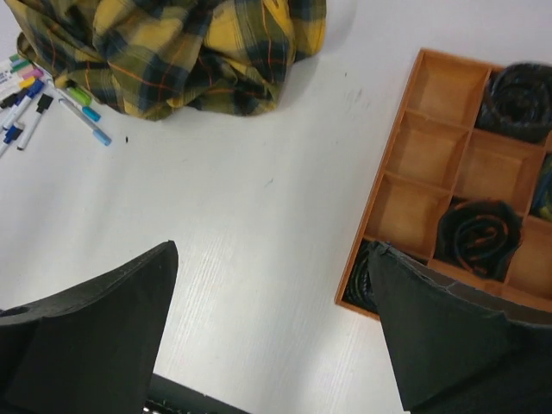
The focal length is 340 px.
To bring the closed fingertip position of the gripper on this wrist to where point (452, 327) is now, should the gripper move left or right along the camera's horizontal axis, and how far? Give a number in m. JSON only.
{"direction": "right", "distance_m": 0.044}

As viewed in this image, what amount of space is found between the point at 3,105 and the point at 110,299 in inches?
26.52

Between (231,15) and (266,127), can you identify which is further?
(266,127)

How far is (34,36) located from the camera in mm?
496

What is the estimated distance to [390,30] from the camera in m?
0.488

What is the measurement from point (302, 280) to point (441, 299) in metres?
0.382

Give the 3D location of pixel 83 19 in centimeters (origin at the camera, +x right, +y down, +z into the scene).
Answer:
(-26.9, -26.3, 46.5)

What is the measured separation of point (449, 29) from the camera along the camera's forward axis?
1.556 ft

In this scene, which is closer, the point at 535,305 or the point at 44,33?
the point at 535,305

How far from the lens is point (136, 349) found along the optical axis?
10.4 centimetres

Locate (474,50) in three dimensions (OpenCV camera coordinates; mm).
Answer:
(277, -220, 465)

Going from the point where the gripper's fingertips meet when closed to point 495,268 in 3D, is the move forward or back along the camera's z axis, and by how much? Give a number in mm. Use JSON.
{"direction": "forward", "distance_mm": 213}

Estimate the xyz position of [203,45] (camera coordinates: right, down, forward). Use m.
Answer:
(-0.099, -0.221, 0.455)

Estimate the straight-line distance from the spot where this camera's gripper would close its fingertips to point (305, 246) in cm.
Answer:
32.0

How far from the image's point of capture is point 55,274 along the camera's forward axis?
520 mm

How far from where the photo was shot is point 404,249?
1.423ft

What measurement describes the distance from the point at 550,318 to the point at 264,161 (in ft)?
1.445

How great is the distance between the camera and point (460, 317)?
0.076 metres

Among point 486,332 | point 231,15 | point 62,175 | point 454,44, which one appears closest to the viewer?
point 486,332

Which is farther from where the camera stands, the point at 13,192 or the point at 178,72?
the point at 13,192

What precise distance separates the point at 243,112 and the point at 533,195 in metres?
0.384

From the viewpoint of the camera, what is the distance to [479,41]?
1.526 ft

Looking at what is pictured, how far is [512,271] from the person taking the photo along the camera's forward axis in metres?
0.396

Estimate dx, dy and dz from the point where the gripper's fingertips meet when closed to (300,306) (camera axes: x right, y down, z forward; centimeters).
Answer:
(3.5, 11.6, 30.5)

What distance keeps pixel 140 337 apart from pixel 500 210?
1.275 feet

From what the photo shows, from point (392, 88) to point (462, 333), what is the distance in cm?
46.5

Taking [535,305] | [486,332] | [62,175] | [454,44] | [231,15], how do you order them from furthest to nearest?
[62,175]
[454,44]
[231,15]
[535,305]
[486,332]
